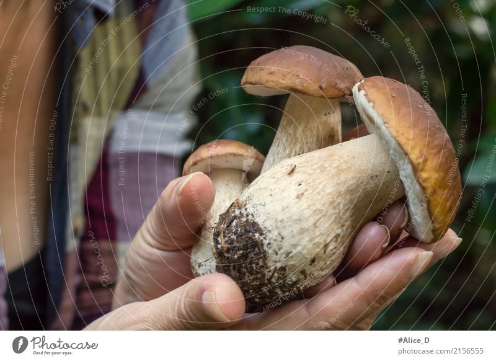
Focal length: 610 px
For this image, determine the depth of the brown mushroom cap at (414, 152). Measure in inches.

9.8 in

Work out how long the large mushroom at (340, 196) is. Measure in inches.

4.6 in

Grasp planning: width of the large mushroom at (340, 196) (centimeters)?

6.6 cm

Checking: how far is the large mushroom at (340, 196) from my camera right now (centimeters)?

27.2 cm

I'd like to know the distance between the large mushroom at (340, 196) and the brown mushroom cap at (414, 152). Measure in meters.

0.040 m

